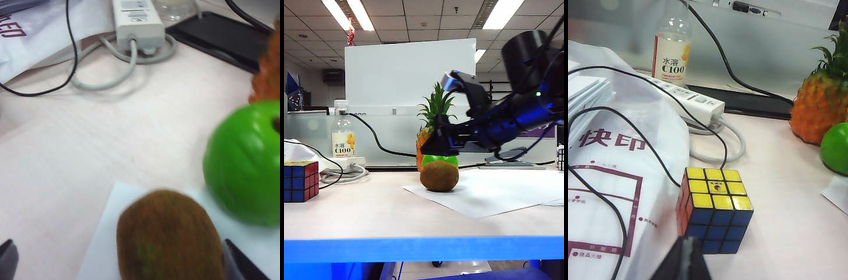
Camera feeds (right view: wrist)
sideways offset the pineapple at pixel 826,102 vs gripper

Right 7 inches

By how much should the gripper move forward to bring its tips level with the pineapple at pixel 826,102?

Around 15 inches

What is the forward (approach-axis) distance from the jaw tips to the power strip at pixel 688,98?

Around 15 inches

